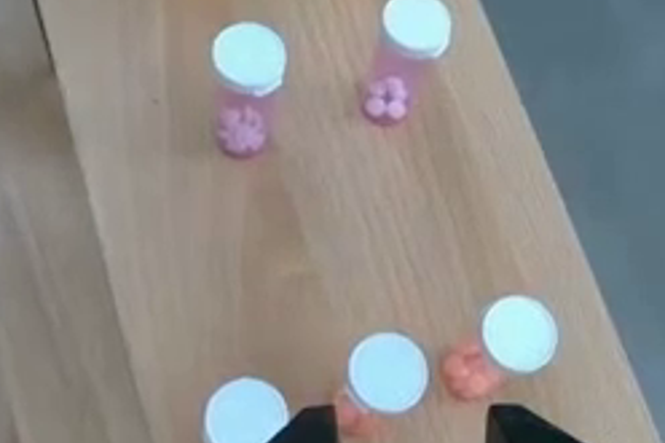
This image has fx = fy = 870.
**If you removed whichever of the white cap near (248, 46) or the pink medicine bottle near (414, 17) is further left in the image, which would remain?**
the pink medicine bottle

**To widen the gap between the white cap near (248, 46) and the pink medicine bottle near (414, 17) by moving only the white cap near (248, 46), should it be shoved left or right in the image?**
left

